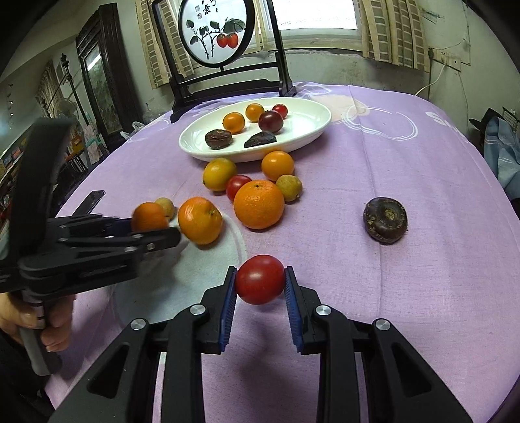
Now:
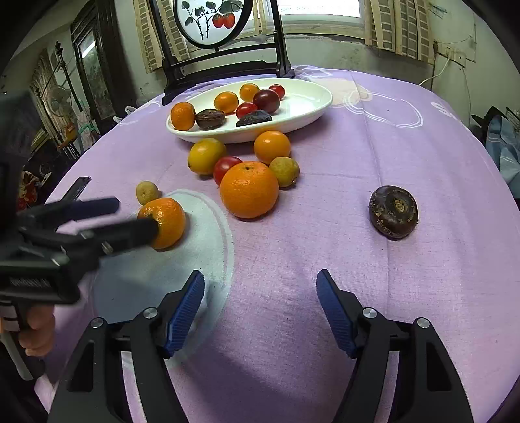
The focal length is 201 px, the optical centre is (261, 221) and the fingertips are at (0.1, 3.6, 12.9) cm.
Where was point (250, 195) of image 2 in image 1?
[261, 209]
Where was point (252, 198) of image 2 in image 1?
[262, 211]
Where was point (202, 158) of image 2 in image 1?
[216, 176]
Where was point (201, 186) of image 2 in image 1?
[215, 201]
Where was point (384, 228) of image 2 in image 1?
[376, 234]
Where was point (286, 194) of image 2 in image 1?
[291, 207]
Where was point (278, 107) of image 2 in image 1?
[281, 126]
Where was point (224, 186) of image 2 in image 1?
[237, 202]
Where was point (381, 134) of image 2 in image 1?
[376, 148]
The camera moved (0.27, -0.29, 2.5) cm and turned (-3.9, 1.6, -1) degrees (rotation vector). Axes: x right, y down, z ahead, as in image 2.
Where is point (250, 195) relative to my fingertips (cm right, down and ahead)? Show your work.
Match in image 1: (261, 209)
Lens distortion: small
Corrected for the turn = (261, 209) rotated by (3.9, -1.6, 1) degrees = (256, 195)
Parallax in x = 256 - 250 = 6 px, too small to triangulate
Depth ≈ 14.0 cm
Right of the camera = (x - centre x) · depth / focal length = (250 - 261) · 14.0 / 201 = -0.8 cm
Down from the camera = (y - centre y) · depth / focal length = (195 - 221) · 14.0 / 201 = -1.8 cm
Offset = (right, down, depth) - fingertips = (-0.8, -1.8, 14.0) - (0.1, 3.6, 12.9) = (-0.9, -5.4, 1.1) cm
Between the fingers? no
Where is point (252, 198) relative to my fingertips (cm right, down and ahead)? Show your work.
Match in image 1: (262, 211)
Lens distortion: small
Corrected for the turn = (262, 211) rotated by (3.9, -1.6, 1) degrees = (257, 197)
Parallax in x = 257 - 252 = 5 px, too small to triangulate
Depth ≈ 14.1 cm
Right of the camera = (x - centre x) · depth / focal length = (252 - 261) · 14.1 / 201 = -0.6 cm
Down from the camera = (y - centre y) · depth / focal length = (198 - 221) · 14.1 / 201 = -1.6 cm
Offset = (right, down, depth) - fingertips = (-0.6, -1.6, 14.1) - (0.1, 3.6, 12.9) = (-0.7, -5.2, 1.2) cm
Between the fingers? no
